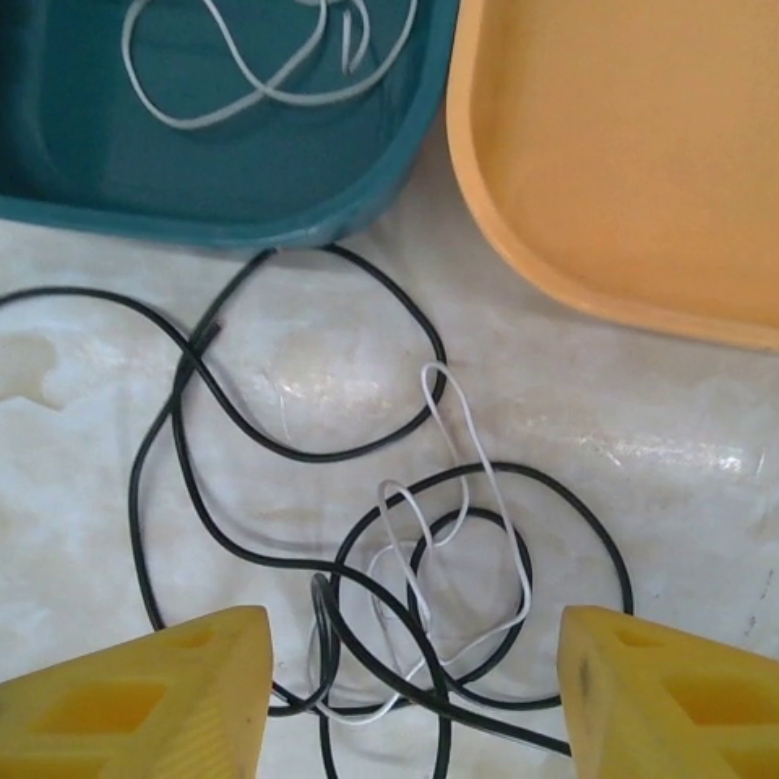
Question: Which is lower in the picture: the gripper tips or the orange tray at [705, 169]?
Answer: the gripper tips

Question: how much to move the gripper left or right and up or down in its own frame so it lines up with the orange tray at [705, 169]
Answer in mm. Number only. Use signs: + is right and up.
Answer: (94, 50)

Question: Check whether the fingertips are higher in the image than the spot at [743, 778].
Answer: yes

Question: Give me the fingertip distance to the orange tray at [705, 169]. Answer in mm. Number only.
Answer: 179

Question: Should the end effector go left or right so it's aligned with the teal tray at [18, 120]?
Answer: left

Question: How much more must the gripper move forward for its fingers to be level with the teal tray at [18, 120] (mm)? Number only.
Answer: 164

